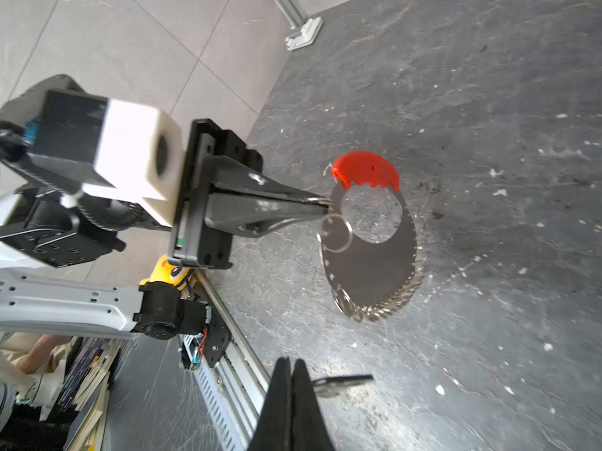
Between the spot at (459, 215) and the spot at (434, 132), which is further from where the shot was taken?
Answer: The spot at (434, 132).
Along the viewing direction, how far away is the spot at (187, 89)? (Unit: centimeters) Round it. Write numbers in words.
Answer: Sixty-six centimetres.
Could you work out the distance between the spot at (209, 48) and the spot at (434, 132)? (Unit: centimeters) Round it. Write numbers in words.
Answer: Sixty-one centimetres.
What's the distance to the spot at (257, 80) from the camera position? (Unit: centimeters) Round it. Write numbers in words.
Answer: Seventy-six centimetres.
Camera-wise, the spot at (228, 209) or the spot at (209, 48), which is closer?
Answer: The spot at (228, 209).
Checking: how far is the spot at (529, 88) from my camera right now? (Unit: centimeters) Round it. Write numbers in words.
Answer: Twenty-nine centimetres.
